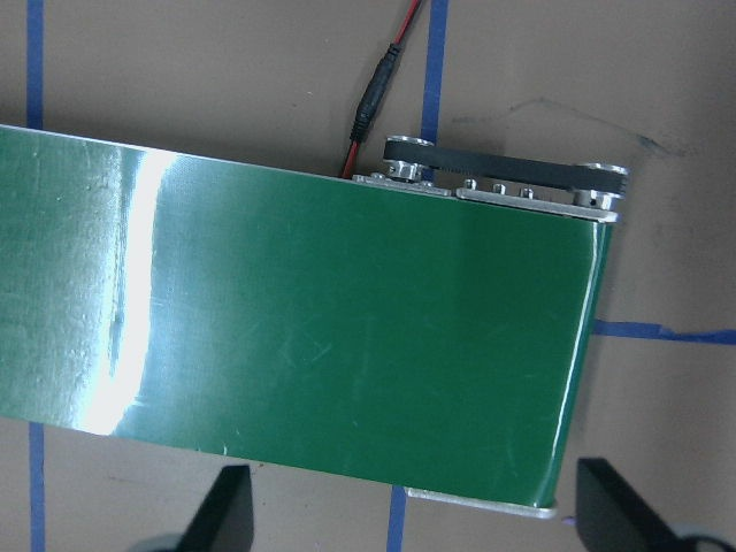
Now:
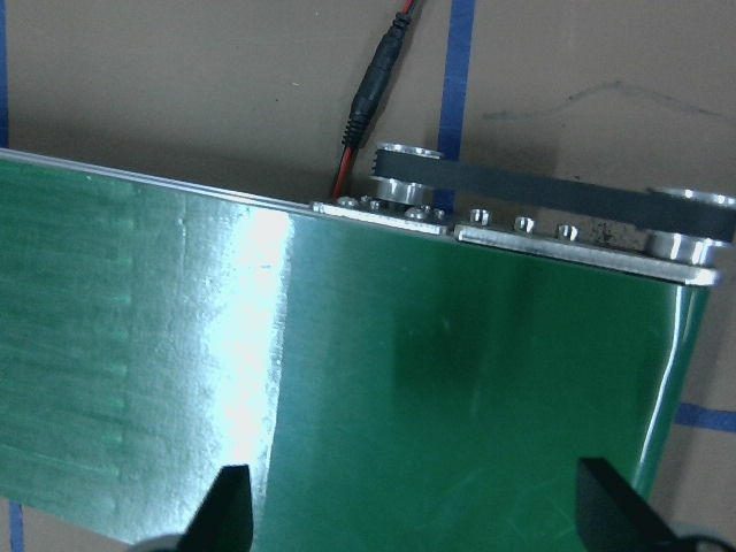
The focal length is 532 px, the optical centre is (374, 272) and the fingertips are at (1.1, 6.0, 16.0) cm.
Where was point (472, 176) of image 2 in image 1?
[457, 158]
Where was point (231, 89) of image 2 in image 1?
[255, 95]
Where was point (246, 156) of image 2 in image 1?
[269, 147]
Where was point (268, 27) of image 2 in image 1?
[286, 48]
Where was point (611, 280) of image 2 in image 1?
[556, 221]
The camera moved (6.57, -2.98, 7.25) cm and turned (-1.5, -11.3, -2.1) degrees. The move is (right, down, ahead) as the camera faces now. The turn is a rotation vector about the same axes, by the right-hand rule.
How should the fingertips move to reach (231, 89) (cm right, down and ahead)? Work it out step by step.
Match in image 1: (255, 95)
Lens distortion: small
Without the rotation = (255, 95) rotated by (1.5, 11.3, 2.1) degrees = (368, 81)
Disparity in x = 368 - 231 = 137 px
Pixels from centre = 368 - 374 = -6 px
Depth = (focal length · move right - pixels from centre · move ahead) / disparity = (532 · 6.57 - (-6) · 7.25) / 137 = (3495.24 - (-43.5)) / 137 = 3538.74 / 137 = 25.8 cm
Right of the camera = (x - centre x) · depth / focal length = (231 - 374) · 25.8 / 532 = -6.9 cm
Down from the camera = (y - centre y) · depth / focal length = (89 - 272) · 25.8 / 532 = -8.9 cm
Offset = (right, down, depth) - fingertips = (-6.9, -8.9, 25.8) - (1.1, 6.0, 16.0) = (-8.0, -14.9, 9.8) cm
Would closing now pinch that exact spot? no
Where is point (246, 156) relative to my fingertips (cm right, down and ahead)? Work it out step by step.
Match in image 1: (269, 147)
Lens distortion: small
Without the rotation = (269, 147) rotated by (1.5, 11.3, 2.1) degrees = (380, 133)
Disparity in x = 380 - 246 = 134 px
Pixels from centre = 380 - 374 = 6 px
Depth = (focal length · move right - pixels from centre · move ahead) / disparity = (532 · 6.57 - 6 · 7.25) / 134 = (3495.24 - 43.5) / 134 = 3451.74 / 134 = 25.8 cm
Right of the camera = (x - centre x) · depth / focal length = (246 - 374) · 25.8 / 532 = -6.2 cm
Down from the camera = (y - centre y) · depth / focal length = (156 - 272) · 25.8 / 532 = -5.6 cm
Offset = (right, down, depth) - fingertips = (-6.2, -5.6, 25.8) - (1.1, 6.0, 16.0) = (-7.3, -11.6, 9.8) cm
Would closing now pinch that exact spot? no
